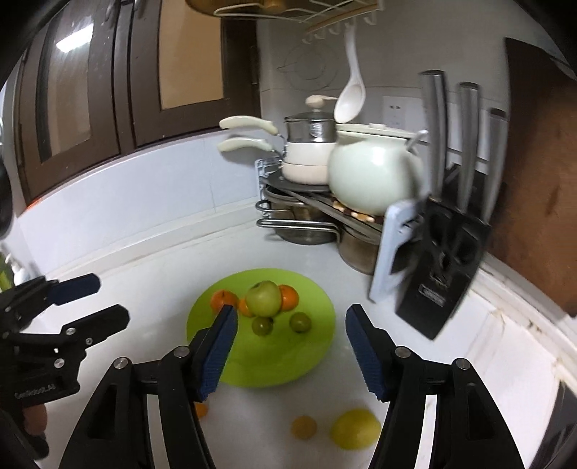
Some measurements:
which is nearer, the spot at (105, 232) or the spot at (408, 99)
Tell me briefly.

That would be the spot at (408, 99).

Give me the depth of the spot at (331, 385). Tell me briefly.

Depth: 23.3 cm.

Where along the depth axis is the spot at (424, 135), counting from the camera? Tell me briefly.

That's 22.0 cm.

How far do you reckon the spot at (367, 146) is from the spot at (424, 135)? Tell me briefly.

Straight line: 8.0 cm.

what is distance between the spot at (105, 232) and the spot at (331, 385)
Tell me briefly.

Close to 58.0 cm.

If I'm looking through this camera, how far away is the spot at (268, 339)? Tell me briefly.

The camera is 29.1 cm from the spot at (268, 339).

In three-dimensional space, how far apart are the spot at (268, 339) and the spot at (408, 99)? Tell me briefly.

About 50.9 cm apart.

